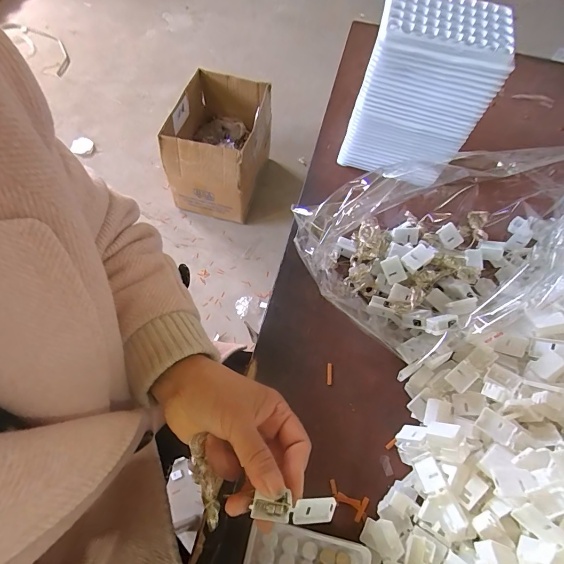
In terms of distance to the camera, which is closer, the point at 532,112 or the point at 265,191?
the point at 532,112

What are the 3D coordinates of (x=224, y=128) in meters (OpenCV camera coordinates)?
(-0.217, -0.568, 1.335)

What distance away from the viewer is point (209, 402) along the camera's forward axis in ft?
0.795

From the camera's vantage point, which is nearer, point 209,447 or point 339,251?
point 209,447

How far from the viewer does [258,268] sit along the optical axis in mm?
1234

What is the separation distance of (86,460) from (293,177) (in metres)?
1.360

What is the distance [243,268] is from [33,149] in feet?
3.403

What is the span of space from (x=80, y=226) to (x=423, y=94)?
0.356 m

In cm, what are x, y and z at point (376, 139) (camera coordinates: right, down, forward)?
(11.5, -17.1, 43.5)

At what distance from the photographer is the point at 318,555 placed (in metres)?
0.251

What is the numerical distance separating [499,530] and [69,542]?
1.188 ft

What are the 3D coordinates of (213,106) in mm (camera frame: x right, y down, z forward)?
(-260, -656, 1353)

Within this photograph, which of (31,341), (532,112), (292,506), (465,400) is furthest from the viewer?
(532,112)

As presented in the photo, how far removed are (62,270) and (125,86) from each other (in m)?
1.865

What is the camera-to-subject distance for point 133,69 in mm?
1768

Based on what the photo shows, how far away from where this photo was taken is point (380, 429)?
322 millimetres

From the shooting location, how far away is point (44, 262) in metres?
0.208

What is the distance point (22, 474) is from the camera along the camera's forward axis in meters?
0.160

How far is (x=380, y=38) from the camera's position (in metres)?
0.349

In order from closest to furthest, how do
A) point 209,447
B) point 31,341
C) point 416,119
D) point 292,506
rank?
point 31,341 < point 292,506 < point 209,447 < point 416,119

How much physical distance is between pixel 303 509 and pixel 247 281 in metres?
1.012

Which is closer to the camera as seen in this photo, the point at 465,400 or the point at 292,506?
the point at 292,506

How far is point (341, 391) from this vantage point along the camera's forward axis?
33.9cm
